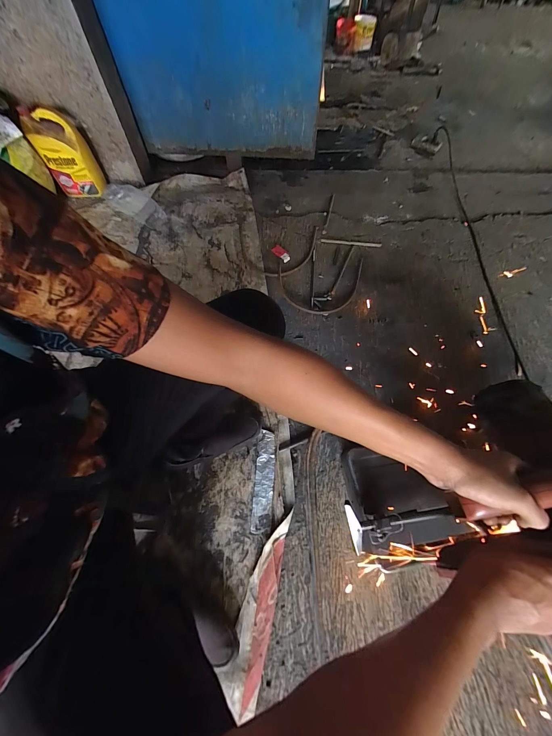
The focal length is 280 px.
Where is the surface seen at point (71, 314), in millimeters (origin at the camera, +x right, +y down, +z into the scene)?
(-140, -36, 189)

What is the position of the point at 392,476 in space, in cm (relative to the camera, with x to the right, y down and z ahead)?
(26.8, 24.8, 63.2)

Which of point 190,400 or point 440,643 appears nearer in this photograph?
point 440,643

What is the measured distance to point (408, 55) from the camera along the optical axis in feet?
5.824

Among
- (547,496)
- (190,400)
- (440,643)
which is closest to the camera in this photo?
(440,643)

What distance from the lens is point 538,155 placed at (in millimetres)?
1246

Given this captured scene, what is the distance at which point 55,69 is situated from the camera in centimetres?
98.0

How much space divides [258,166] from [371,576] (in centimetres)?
156.1

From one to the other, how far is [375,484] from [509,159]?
1.538 m

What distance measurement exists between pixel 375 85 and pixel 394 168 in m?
1.068

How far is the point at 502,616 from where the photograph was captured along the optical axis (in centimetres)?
27.4

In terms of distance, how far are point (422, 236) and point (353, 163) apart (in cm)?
54.2

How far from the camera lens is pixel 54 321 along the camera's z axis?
0.617 ft

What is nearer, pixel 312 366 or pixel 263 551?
pixel 312 366

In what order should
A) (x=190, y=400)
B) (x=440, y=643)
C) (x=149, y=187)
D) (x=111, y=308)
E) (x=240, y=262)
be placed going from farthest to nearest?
(x=149, y=187)
(x=240, y=262)
(x=190, y=400)
(x=440, y=643)
(x=111, y=308)

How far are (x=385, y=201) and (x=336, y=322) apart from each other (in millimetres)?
643

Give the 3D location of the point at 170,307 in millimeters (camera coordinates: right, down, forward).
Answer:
(-87, -50, 228)

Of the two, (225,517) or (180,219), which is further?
(180,219)

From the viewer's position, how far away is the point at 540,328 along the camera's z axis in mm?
868

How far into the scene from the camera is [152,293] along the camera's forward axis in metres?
0.220

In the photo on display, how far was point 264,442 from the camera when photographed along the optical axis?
0.744m

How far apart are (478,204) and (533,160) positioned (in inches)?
17.22

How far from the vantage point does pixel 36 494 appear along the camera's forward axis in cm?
22.1
